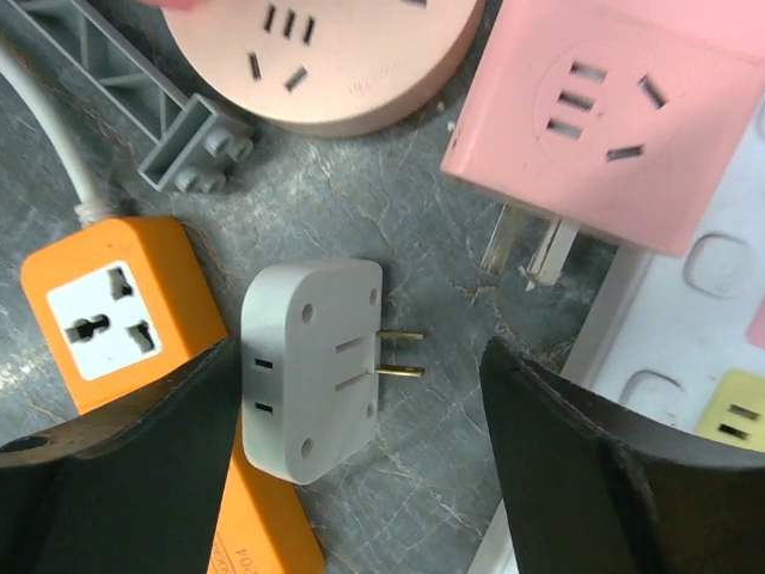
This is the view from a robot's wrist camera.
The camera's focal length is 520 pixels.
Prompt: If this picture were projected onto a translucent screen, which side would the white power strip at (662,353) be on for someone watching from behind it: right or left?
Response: left

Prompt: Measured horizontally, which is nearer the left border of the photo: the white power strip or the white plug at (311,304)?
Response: the white plug

